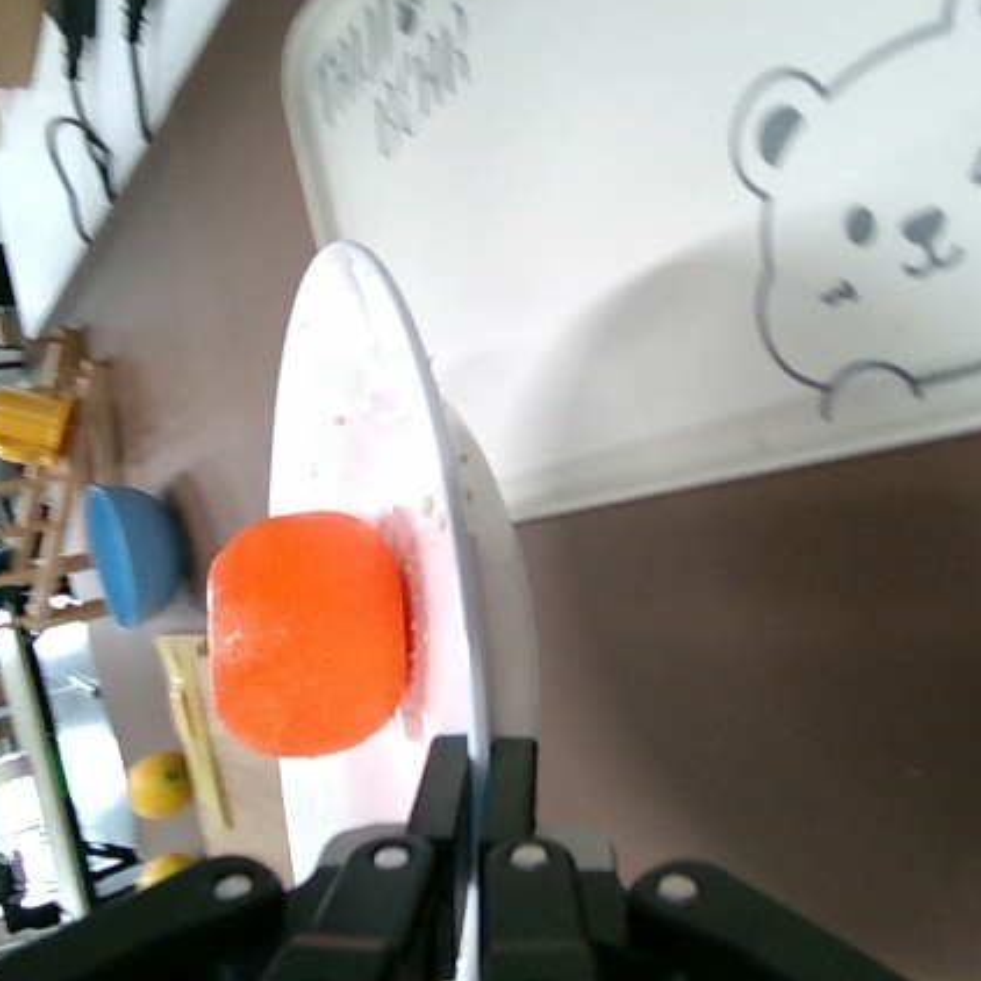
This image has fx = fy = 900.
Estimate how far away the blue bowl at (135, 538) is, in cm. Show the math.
True span ~ 11.2 cm
Opposite edges: (119, 487), (157, 609)
Span in pixels = sqrt((157 - 119)**2 + (609 - 487)**2) = 128 px
Distance from the camera = focal length * true span / span in pixels = 900 * 11.2 / 128 = 78.8 cm
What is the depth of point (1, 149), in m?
1.136
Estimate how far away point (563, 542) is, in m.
0.374
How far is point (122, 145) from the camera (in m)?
0.741
